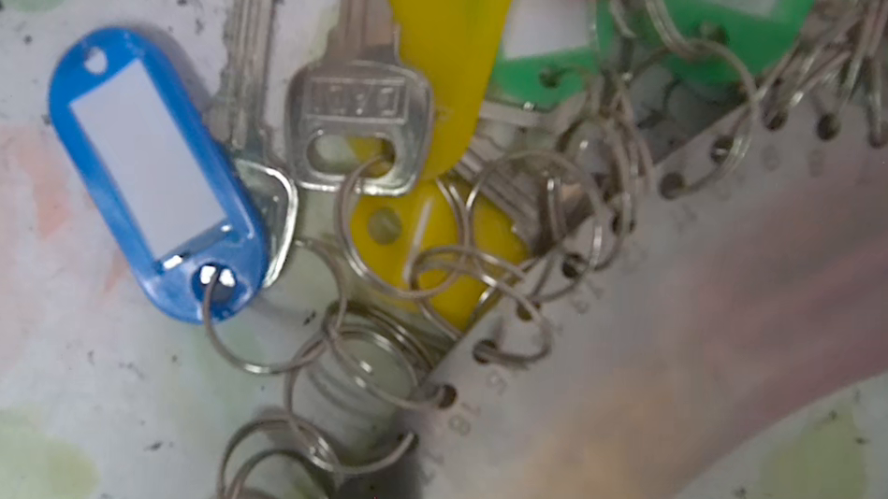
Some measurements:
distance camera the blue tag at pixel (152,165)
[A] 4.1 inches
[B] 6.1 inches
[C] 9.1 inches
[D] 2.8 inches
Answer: [A] 4.1 inches
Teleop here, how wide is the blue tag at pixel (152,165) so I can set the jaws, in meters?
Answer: 0.022 meters
